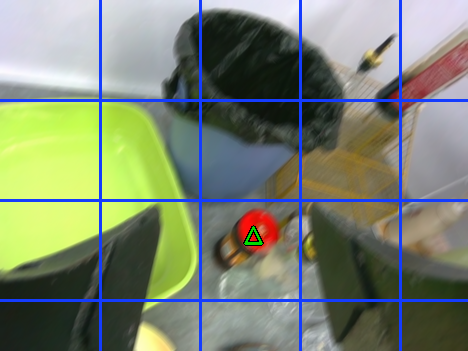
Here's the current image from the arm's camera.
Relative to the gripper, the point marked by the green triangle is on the right.
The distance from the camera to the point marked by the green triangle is 420 mm.
